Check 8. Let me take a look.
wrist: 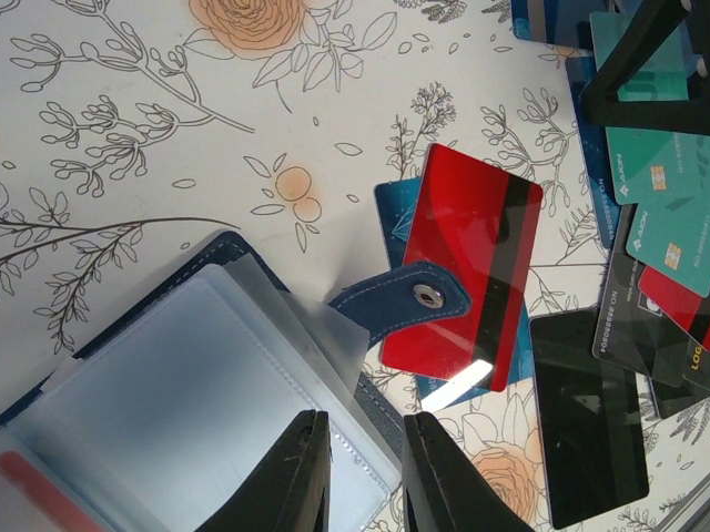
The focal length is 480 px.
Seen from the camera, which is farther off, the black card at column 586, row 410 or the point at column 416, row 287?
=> The black card at column 586, row 410 is deeper.
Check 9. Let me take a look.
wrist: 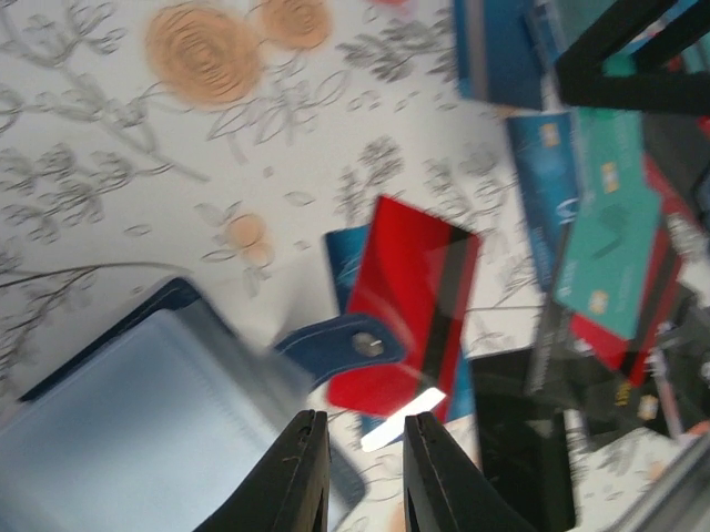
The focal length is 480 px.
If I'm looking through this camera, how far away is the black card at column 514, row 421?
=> 8.3 inches, roughly.
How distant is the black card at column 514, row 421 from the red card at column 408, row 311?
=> Roughly 2.8 inches.
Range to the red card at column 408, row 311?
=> It's roughly 7.7 inches from the lens.
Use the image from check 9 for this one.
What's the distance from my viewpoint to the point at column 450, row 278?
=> Close to 8.1 inches.
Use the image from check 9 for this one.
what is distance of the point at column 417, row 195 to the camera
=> It's 8.0 inches away.
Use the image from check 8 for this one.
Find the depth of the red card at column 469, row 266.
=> That's 7.2 inches.
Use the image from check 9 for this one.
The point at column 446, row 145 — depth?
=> 8.3 inches or so.
